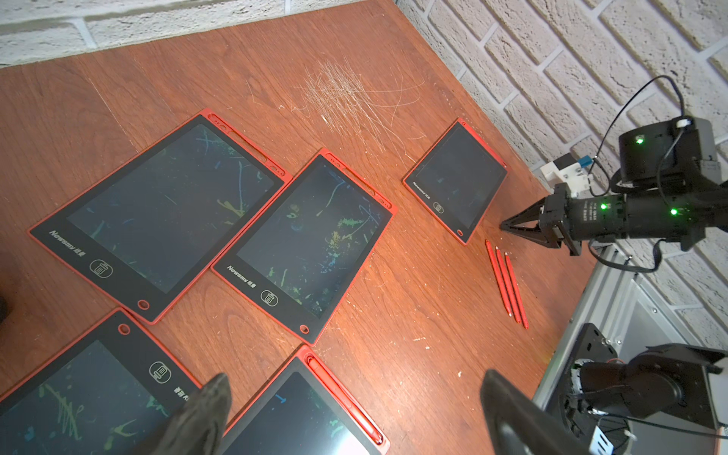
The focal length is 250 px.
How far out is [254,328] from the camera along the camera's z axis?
0.280m

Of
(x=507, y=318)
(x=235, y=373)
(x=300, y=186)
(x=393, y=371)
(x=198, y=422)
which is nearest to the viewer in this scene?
(x=198, y=422)

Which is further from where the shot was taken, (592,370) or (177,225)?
(592,370)

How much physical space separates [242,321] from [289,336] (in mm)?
53

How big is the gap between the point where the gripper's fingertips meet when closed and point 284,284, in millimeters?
225

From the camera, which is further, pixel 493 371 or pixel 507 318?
pixel 507 318

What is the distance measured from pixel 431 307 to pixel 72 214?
16.58 inches

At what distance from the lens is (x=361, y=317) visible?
12.66 inches

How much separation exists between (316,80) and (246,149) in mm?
175

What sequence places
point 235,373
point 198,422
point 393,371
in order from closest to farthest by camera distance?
point 198,422 → point 235,373 → point 393,371

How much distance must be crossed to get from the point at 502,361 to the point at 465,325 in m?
0.073

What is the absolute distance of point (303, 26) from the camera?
17.98 inches

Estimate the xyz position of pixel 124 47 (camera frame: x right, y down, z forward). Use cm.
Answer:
(-30.9, -23.0, 33.6)

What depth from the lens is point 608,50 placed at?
40.4cm

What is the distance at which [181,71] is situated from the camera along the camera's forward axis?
35.2 cm

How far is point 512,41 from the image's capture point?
1.583 ft

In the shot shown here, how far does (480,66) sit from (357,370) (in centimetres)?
59.8

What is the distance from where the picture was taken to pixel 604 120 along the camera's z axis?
0.445m

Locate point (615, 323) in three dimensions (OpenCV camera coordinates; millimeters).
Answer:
(468, 153, 463)

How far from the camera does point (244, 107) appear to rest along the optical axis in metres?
0.364

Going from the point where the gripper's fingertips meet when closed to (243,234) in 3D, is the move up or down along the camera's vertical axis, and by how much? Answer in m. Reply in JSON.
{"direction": "up", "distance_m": 0.050}

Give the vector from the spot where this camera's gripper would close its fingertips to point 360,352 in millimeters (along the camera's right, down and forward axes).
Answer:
(1, 84, 212)

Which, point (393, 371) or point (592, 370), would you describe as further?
point (592, 370)

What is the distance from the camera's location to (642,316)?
49.5 centimetres

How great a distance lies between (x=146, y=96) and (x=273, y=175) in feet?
0.597

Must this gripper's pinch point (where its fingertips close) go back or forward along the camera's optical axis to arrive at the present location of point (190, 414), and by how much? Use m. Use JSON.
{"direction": "back", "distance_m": 0.024}

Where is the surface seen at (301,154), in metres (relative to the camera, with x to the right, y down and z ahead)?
(-0.083, -0.106, 0.368)
